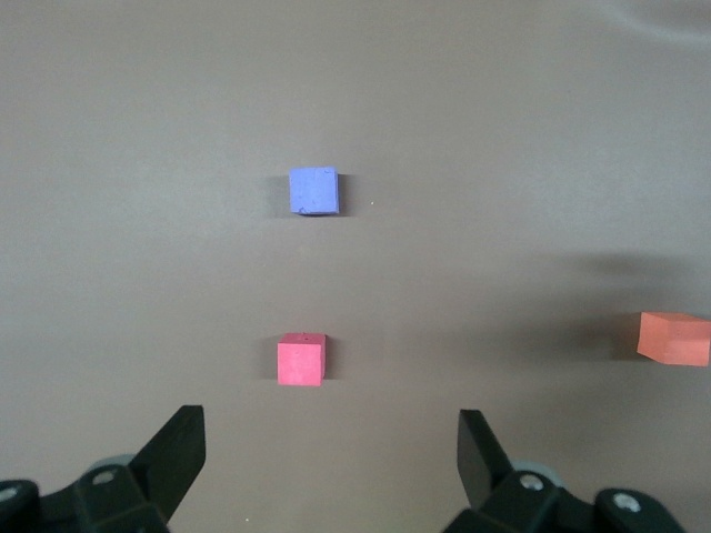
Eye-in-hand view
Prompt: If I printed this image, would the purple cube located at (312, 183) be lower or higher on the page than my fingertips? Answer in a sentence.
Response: In the image, the purple cube located at (312, 183) appears higher than the fingertips.

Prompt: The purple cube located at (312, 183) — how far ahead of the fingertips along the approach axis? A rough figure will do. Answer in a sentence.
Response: Looking down the gripper's axis, the fingertips are behind the purple cube located at (312, 183) by 16 inches.

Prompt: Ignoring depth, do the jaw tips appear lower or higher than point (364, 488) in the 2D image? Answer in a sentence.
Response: In the 2D image, the jaw tips appear higher than point (364, 488).

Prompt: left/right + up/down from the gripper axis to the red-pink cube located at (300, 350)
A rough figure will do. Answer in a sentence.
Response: To center the red-pink cube located at (300, 350) on the tool axis, the gripper moves 3 inches to the left and 3 inches down.

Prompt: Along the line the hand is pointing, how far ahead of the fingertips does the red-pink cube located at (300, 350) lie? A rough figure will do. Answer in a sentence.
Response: Measured along the approach axis, the fingertips are short of the red-pink cube located at (300, 350) by 17 inches.

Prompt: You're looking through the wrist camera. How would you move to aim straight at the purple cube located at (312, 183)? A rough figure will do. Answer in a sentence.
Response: Lining the jaws up with the purple cube located at (312, 183) requires a translation of 2 inches to the left and 6 inches up.

